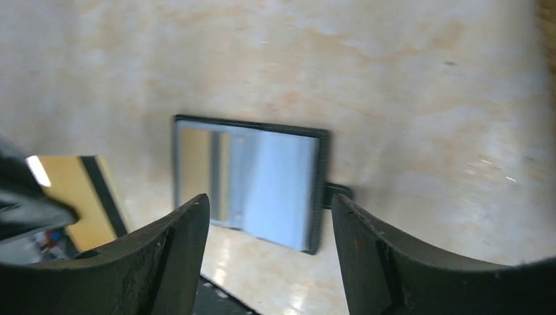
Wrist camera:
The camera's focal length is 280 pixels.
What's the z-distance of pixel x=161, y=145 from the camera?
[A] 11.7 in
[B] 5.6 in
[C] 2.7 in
A

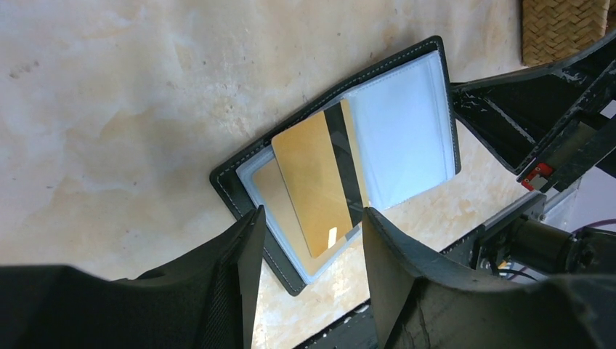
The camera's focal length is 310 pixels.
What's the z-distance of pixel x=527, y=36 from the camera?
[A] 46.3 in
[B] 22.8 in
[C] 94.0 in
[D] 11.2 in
D

